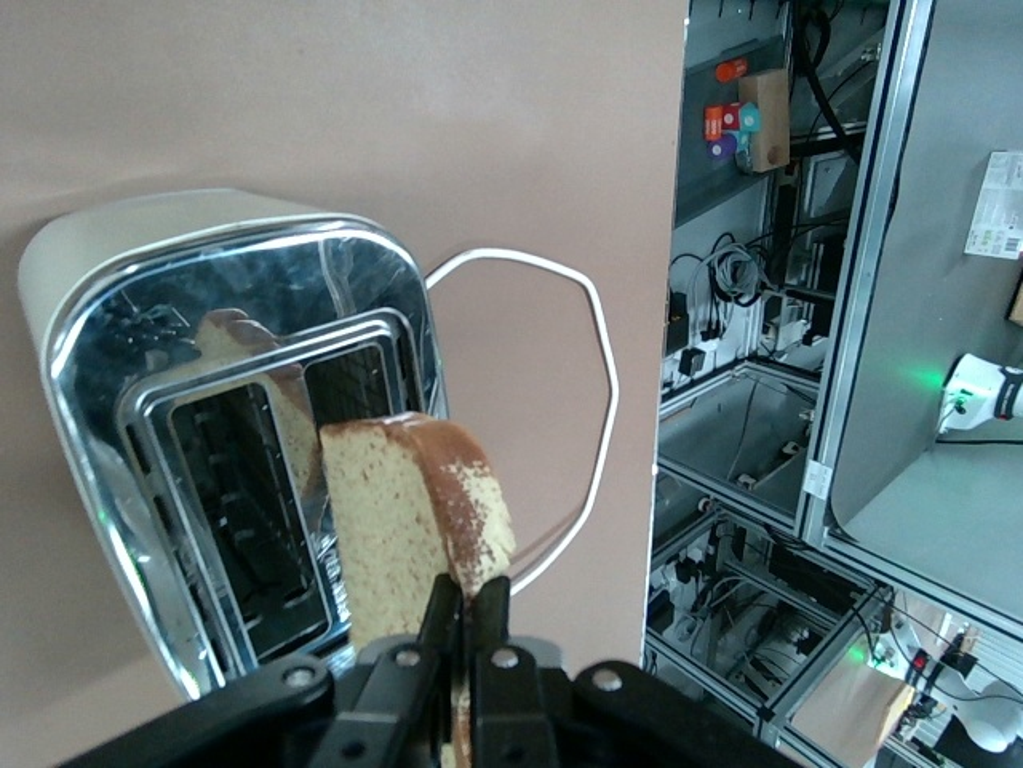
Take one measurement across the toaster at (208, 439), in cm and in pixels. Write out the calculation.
Real span ≈ 15.4 cm
Edge pixels: (70, 467), (443, 394)
Apparent span = √((443 − 70)² + (467 − 394)²) = 380 px
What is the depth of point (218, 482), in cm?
26.6
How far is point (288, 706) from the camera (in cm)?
10.2
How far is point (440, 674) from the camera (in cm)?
12.1
